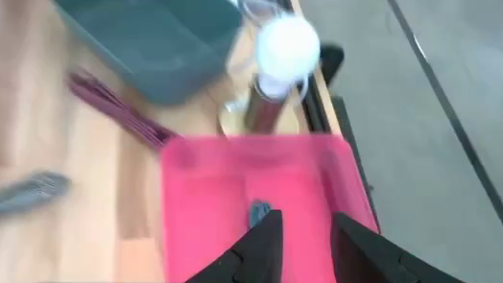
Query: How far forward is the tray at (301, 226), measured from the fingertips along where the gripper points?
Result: 201 millimetres.
